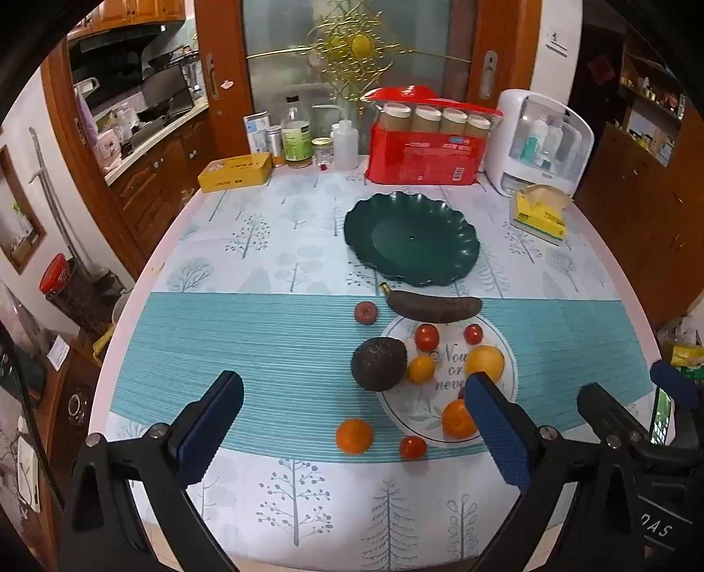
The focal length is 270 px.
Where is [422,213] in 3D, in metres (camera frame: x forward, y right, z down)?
(0.506, 0.143, -0.169)

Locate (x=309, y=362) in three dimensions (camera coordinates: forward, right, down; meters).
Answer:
(0.330, -0.051, 0.081)

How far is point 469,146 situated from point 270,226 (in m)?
0.466

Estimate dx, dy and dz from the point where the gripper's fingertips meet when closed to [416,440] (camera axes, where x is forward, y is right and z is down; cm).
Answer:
(12.2, 7.0, 11.6)

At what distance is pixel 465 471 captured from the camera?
24.3cm

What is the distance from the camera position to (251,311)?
37.5cm

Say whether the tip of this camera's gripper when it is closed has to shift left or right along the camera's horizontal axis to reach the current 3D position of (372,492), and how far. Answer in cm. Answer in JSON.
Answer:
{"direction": "right", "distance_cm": 2.3}

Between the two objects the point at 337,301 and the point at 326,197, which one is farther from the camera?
the point at 326,197

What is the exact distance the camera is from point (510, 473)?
0.204 ft

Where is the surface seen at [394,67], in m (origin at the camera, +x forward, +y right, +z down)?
(0.510, 0.116, -0.604)

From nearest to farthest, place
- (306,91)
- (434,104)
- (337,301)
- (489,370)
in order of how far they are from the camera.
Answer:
(489,370), (337,301), (434,104), (306,91)

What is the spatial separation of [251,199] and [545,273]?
0.644 meters

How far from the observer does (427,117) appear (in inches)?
17.40

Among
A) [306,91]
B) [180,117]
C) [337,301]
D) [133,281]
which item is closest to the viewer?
[337,301]

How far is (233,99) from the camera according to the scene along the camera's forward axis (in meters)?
0.544

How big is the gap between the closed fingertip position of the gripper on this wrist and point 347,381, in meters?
0.197

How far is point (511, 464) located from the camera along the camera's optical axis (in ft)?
0.205

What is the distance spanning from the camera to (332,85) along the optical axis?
1.845 feet

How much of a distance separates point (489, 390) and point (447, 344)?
26.9 cm

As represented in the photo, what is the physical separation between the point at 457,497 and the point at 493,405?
244 millimetres

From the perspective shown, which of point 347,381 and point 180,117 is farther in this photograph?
point 180,117

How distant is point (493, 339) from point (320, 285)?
0.267m

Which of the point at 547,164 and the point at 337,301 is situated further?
the point at 547,164

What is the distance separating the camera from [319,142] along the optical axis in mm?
608

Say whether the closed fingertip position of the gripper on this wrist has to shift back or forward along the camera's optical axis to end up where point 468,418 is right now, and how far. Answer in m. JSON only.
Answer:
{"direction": "forward", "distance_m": 0.117}

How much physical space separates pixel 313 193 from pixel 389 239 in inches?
8.68

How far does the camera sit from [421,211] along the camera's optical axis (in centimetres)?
50.7
